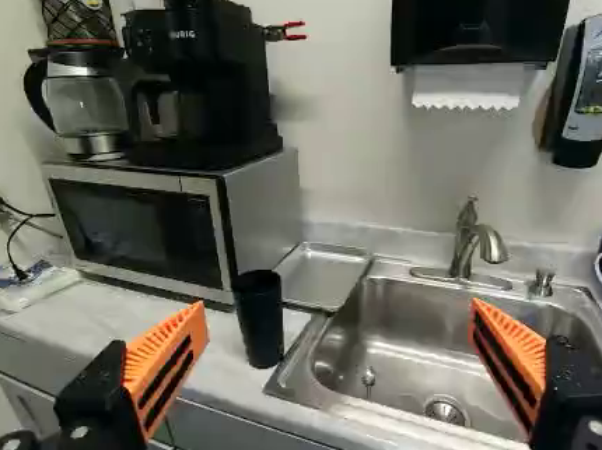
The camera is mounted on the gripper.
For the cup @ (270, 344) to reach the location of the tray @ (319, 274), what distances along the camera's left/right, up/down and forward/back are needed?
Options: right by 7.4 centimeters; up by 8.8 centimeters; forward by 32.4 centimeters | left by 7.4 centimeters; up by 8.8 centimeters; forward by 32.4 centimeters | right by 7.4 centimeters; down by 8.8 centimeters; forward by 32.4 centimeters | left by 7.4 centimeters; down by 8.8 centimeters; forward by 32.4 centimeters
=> right by 7.4 centimeters; up by 8.8 centimeters; forward by 32.4 centimeters
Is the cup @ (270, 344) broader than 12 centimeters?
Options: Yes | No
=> No
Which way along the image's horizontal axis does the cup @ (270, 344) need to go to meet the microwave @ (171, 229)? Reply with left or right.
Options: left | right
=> left
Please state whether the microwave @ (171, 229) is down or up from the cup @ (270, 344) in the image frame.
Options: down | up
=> up
